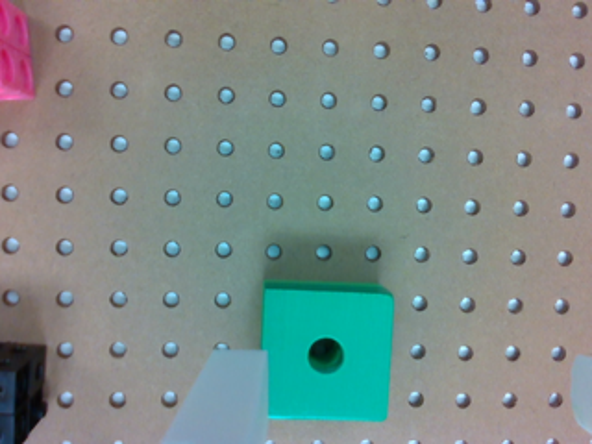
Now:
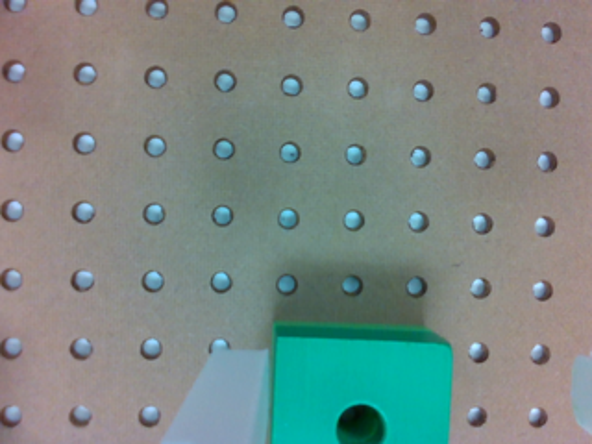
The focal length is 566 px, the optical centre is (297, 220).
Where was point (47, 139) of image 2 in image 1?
[90, 140]
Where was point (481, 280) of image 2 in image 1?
[423, 248]
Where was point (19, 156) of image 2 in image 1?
[69, 153]
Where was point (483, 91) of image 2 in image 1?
[426, 102]
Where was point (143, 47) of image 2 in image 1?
[163, 69]
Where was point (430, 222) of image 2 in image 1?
[383, 204]
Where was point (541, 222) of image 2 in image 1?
[469, 204]
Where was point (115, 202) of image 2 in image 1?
[143, 188]
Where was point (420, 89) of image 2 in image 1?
[377, 101]
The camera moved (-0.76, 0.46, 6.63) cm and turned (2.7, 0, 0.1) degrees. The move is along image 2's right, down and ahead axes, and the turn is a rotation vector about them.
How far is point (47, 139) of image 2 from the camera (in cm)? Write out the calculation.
Match in image 1: (90, 140)
Lens distortion: small
Corrected for the turn = (90, 140) rotated by (-2.7, 0, -0.1) degrees = (91, 167)
Parallax in x = 91 − 47 = 44 px
Pixels from centre = 91 − 297 = -206 px
Depth = (focal length × move right − pixels from centre × move ahead) / parallax = (566 × (-0.76) − (-206) × 6.63) / 44 = (-430.16 − (-1365.78)) / 44 = 935.62 / 44 = 21.3 cm
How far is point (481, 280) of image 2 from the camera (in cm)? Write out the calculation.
Match in image 1: (423, 248)
Lens distortion: small
Corrected for the turn = (423, 248) rotated by (-2.7, 0, -0.1) degrees = (424, 275)
Parallax in x = 424 − 481 = -57 px
Pixels from centre = 424 − 297 = 127 px
Depth = (focal length × move right − pixels from centre × move ahead) / parallax = (566 × (-0.76) − 127 × 6.63) / (-57) = (-430.16 − 842.01) / (-57) = -1272.17 / (-57) = 22.3 cm
